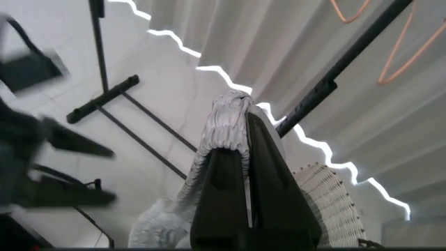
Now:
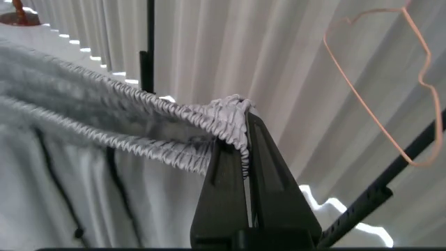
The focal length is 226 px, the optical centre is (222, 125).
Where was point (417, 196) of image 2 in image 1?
[360, 114]
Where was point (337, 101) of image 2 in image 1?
[309, 13]
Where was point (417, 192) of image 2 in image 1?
[360, 110]
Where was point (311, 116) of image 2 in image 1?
[281, 30]
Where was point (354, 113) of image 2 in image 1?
[322, 29]
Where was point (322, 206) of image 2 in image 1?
[278, 122]
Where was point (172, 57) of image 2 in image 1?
out of view
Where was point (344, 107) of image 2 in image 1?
[314, 21]
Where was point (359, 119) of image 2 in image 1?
[327, 35]
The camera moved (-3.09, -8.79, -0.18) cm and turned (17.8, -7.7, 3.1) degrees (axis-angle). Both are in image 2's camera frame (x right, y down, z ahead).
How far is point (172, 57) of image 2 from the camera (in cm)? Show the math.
Match in image 1: out of view, so can't triangulate
Depth ≈ 157.2 cm
